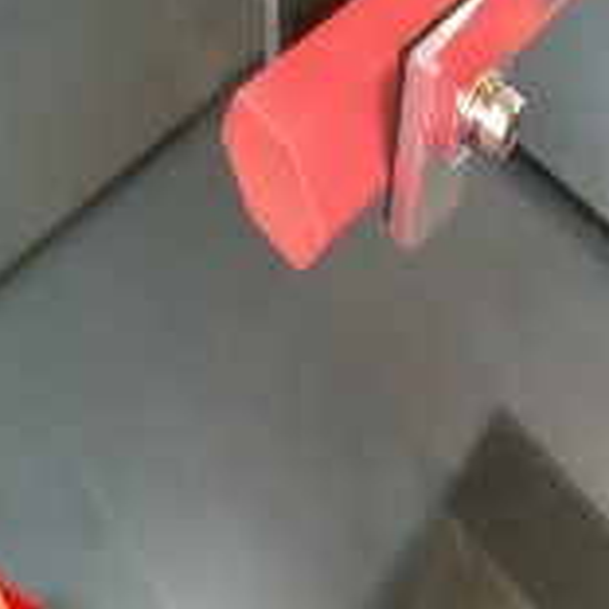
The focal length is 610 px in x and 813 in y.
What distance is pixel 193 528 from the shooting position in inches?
10.37

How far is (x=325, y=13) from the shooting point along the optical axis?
0.469 feet

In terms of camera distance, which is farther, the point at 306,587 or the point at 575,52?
the point at 575,52

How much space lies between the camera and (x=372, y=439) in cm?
27.9

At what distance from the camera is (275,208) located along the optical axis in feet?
0.44

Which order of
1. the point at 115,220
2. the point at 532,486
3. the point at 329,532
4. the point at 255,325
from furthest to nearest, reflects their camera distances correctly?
the point at 115,220 > the point at 255,325 > the point at 329,532 > the point at 532,486

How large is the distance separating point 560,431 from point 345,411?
0.10m

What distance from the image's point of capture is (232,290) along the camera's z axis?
1.011 feet

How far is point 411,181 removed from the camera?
4.94 inches

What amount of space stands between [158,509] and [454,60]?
0.21 m

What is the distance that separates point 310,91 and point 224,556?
17.9 centimetres

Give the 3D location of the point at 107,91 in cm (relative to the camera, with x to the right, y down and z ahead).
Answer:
(-10.2, -8.3, 31.7)

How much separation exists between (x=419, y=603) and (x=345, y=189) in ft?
0.54

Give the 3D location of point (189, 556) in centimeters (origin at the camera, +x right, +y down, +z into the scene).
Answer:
(-4.8, 7.9, 25.9)

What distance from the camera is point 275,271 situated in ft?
1.03

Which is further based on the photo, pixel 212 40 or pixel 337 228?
pixel 212 40

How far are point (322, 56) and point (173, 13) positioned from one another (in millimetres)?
231

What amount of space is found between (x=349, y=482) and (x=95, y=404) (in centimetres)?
11.9

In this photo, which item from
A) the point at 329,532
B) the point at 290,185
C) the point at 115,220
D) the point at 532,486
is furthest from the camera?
the point at 115,220

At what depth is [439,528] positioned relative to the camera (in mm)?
258

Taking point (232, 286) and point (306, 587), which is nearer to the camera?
point (306, 587)

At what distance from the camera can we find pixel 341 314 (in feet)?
1.00

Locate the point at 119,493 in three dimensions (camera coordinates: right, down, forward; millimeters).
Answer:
(-80, 61, 269)
